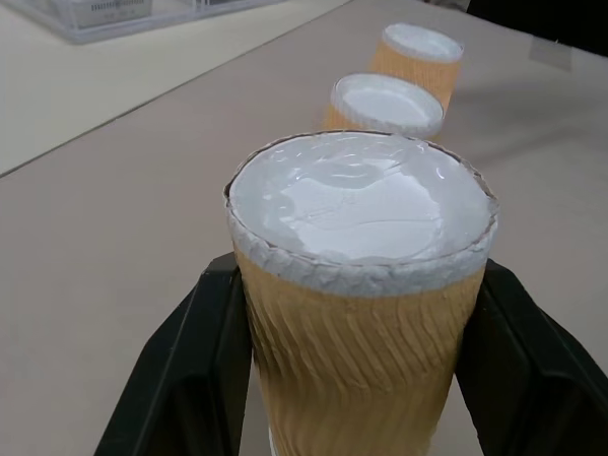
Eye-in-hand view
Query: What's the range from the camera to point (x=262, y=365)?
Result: 7.8 centimeters
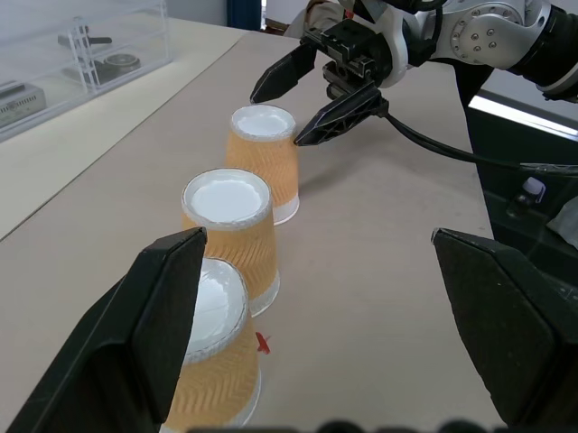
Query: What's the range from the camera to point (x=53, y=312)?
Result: 23.3 centimeters
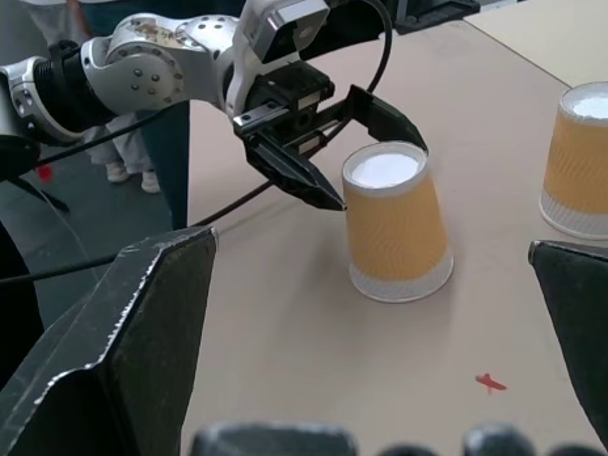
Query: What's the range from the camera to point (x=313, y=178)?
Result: 31.4 centimeters
